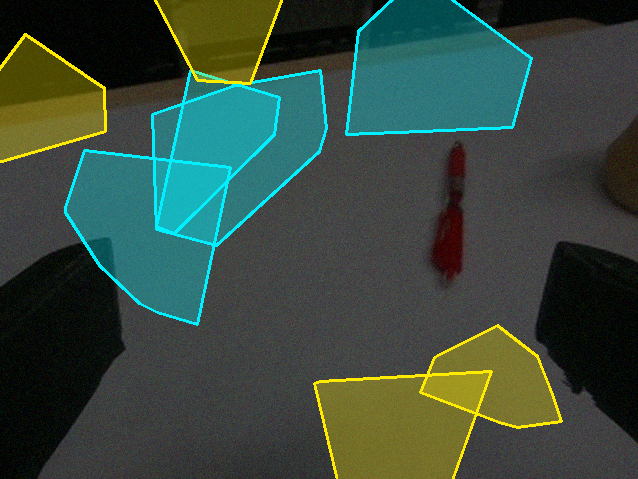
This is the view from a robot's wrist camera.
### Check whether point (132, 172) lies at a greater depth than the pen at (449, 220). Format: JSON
{"value": true}

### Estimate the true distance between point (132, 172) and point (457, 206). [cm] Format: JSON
{"value_cm": 22.3}

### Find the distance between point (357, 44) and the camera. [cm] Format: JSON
{"value_cm": 185.5}

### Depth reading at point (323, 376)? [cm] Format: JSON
{"value_cm": 19.1}

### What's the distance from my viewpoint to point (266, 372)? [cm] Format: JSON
{"value_cm": 19.1}

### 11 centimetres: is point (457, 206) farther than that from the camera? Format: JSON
{"value": true}

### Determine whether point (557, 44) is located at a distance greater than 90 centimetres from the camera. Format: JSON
{"value": false}

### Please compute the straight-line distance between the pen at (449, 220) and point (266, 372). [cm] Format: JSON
{"value_cm": 13.8}

